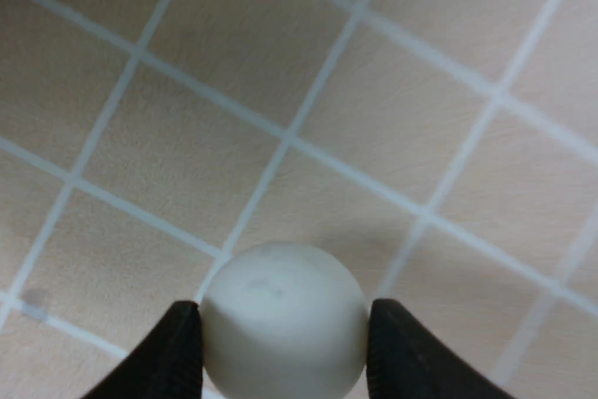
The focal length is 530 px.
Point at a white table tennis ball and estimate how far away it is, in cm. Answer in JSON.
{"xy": [284, 311], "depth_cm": 10.4}
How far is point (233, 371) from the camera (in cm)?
10.6
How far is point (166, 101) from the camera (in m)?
0.15
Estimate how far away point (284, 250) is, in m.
0.12
